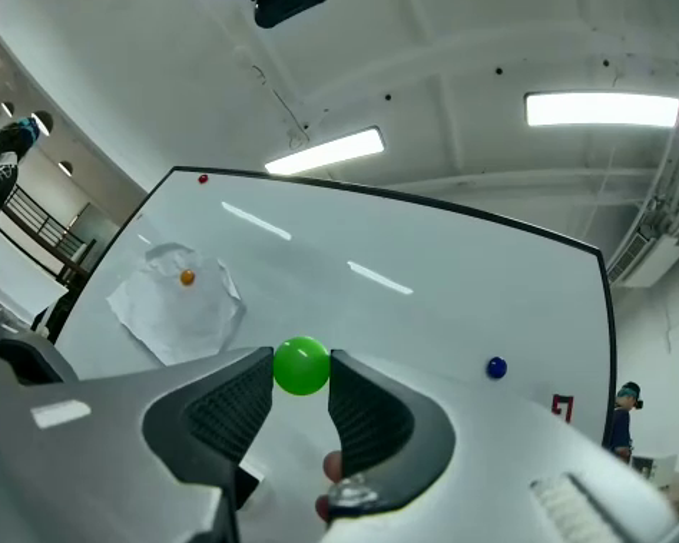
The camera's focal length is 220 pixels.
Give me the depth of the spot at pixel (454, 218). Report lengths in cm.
38.6 cm
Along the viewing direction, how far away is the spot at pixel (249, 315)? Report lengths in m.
0.321 m
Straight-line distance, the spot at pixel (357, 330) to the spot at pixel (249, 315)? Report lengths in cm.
16.6 cm
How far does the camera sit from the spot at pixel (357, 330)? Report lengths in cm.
30.9 cm
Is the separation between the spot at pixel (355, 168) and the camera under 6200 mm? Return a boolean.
true
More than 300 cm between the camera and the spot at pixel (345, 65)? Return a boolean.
false
